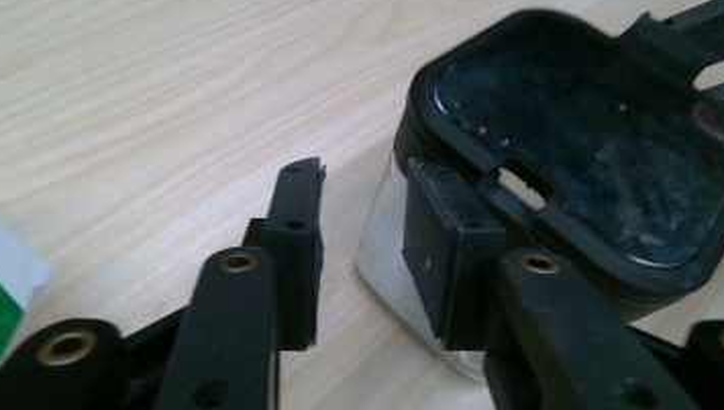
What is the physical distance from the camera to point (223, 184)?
18.3 cm

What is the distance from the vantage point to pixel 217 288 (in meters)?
0.068

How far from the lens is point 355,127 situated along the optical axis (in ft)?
0.703

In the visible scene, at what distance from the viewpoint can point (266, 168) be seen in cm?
19.2

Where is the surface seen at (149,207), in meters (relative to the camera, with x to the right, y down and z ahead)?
(-0.084, 0.001, 0.171)

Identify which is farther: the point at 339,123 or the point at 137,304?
the point at 339,123

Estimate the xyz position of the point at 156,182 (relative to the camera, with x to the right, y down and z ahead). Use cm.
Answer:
(-8.5, -0.9, 17.7)

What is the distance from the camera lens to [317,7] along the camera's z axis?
0.263m

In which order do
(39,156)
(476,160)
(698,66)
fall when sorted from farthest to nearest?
(39,156), (698,66), (476,160)

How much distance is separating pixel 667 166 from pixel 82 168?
0.645 ft

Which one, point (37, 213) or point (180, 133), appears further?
point (180, 133)

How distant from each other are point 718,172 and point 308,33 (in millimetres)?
203

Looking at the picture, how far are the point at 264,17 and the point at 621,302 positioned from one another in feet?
0.755

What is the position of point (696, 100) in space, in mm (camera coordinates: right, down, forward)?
(86, -27, 118)

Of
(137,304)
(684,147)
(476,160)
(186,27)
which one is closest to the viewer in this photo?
(476,160)

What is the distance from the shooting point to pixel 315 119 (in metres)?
0.212

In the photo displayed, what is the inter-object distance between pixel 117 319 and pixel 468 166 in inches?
5.03

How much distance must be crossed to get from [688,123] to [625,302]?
5.4cm

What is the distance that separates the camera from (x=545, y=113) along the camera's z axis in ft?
0.345

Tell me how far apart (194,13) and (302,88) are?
0.082m

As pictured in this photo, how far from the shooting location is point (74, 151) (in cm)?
17.8

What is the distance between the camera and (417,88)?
103 mm

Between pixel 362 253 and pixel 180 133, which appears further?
pixel 180 133
